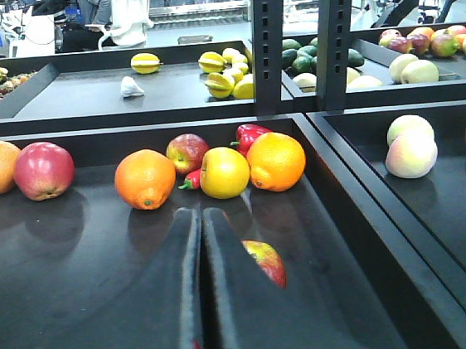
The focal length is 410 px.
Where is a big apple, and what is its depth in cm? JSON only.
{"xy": [45, 168], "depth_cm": 66.4}
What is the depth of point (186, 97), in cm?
117.1
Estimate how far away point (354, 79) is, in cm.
99.2
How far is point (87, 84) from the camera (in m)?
1.38
